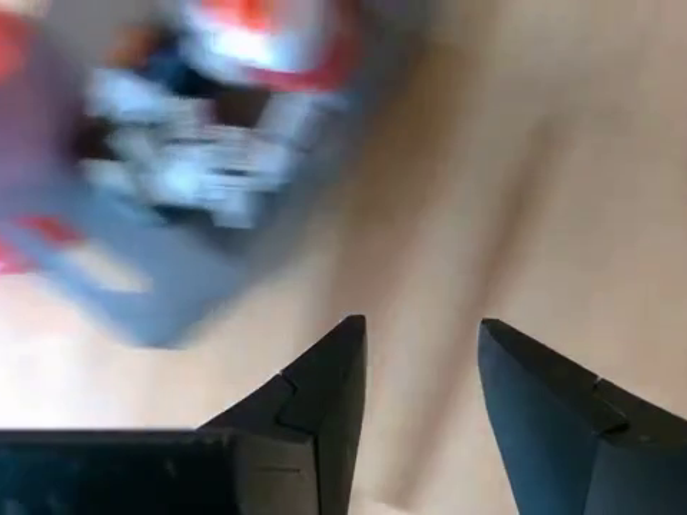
Compute the depth of pixel [16, 159] in camera coordinates. (in inches) around 8.3 inches
Tell me: pixel [455, 30] or pixel [169, 394], which is nearer the camera? pixel [455, 30]
pixel [571, 356] vs pixel [83, 67], which is further away pixel [83, 67]
